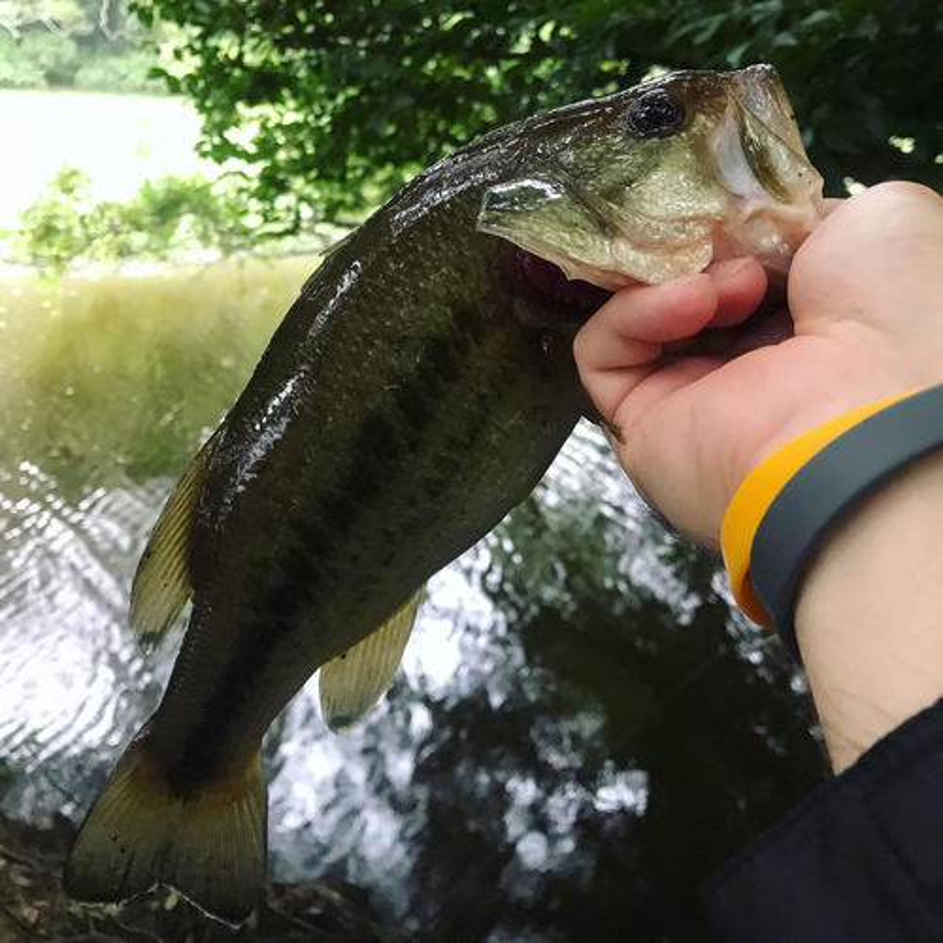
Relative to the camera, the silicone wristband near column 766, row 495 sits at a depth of 22 cm.
